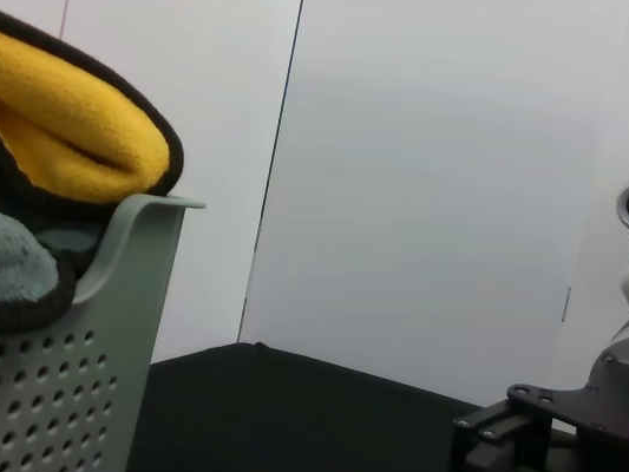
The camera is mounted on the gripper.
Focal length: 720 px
[request] Checking: how far is the surface at (x=242, y=157) from my camera right now?
[reply] 837mm
[request] Find the distance between the white wall at (x=443, y=163) and the camera.
[reply] 857mm
[request] How far is the surface at (x=483, y=169) located from the white wall at (x=443, y=163)?
[reply] 47mm
[request] For this image, determine the depth of the surface at (x=143, y=351).
[reply] 297mm
